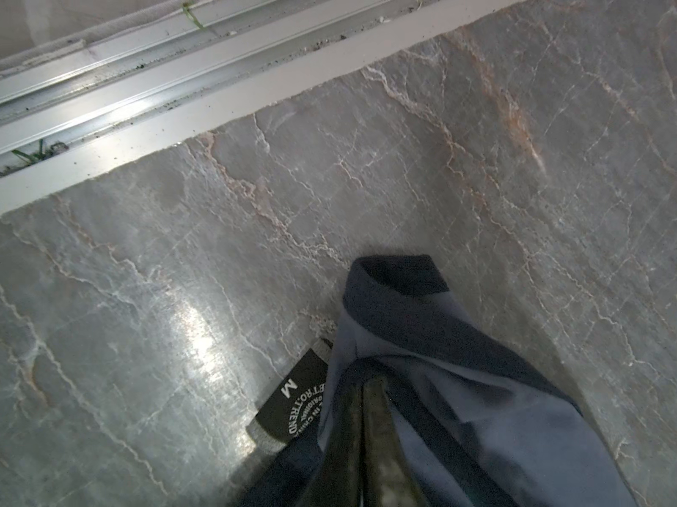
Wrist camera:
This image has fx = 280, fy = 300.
What's the z-distance of point <113, 409> from the camera? Round it.
11 centimetres.
Quick check: how far is point <503, 200> from point <628, 271>? Round it.
7 centimetres.
What's the depth to point <628, 271>? Round it.
12 centimetres.
how far away is point <103, 360> from the camera in this shot
Round it.
11 centimetres.
How far from the camera would you say point <503, 200> is? Round it.
12 centimetres.
